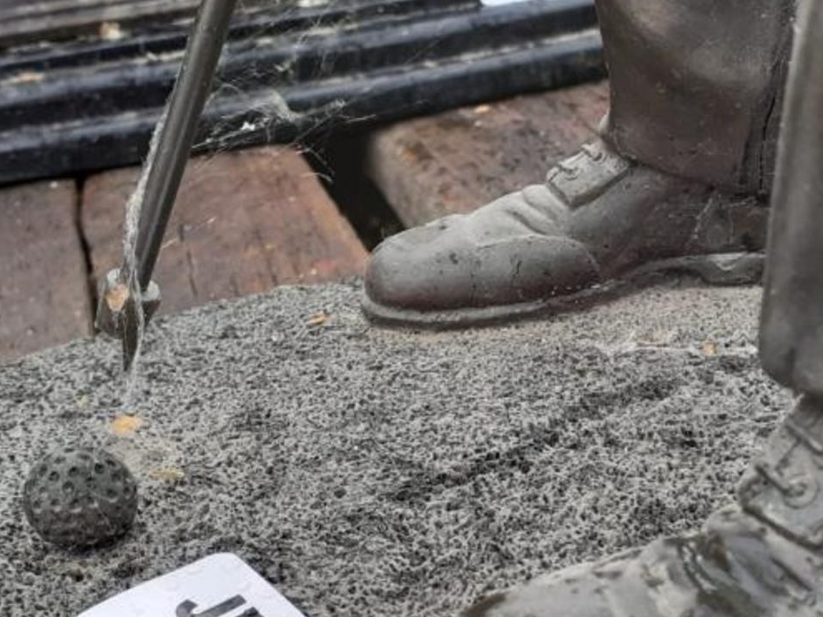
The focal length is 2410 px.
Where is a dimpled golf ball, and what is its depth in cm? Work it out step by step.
Pixel: (81, 497)
Edge pixels: (20, 499), (137, 497)
Apparent size = sqrt((137 - 20)^2 + (499 - 497)^2) = 117 px
Physical size ≈ 2.3 cm
Distance = focal length * physical size / apparent size = 2410 * 2.3 / 117 = 47.4 cm
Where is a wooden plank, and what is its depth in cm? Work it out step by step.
Pixel: (230, 228)
Edge pixels: (83, 228), (353, 228)
Apparent size = 353 - 83 = 270 px
Physical size ≈ 7.4 cm
Distance = focal length * physical size / apparent size = 2410 * 7.4 / 270 = 66.1 cm
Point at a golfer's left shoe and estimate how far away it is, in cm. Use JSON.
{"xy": [808, 600], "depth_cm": 38.8}
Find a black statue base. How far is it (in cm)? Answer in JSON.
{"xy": [135, 80], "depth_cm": 70.2}
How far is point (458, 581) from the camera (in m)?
0.452
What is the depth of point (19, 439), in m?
0.525
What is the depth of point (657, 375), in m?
0.520
